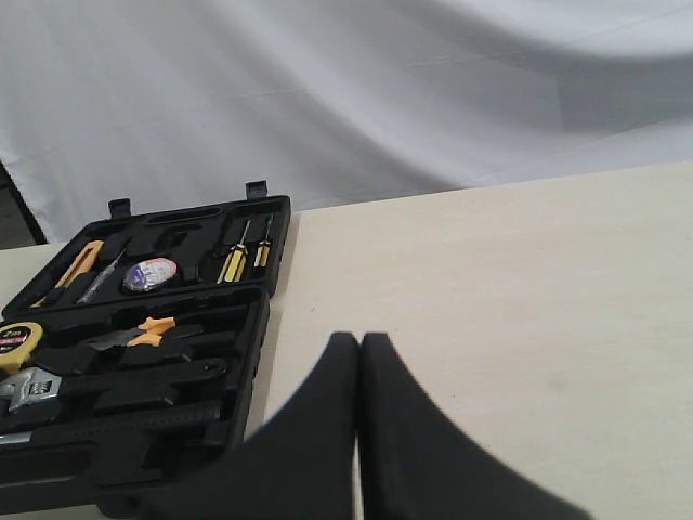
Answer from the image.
Input: What's the z-distance of point [484, 348] from the camera? I need it in centimeters. Round it.
Output: Approx. 43 cm.
Input: How much distance separates the camera from point [301, 176]? I need it in centimeters. Round it.
Output: Approx. 104 cm.
Input: Please determine how far apart point [301, 176] and point [28, 183] are. I need it in centimeters. Round it.
Output: Approx. 55 cm.
